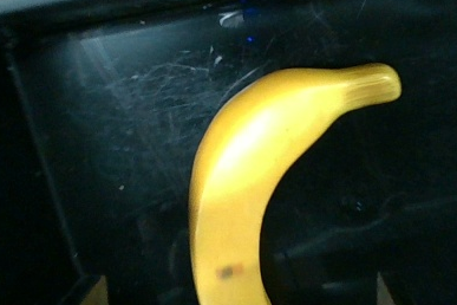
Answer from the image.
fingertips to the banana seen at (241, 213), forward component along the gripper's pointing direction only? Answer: ~1.2 inches
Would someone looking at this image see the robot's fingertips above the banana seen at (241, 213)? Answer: no
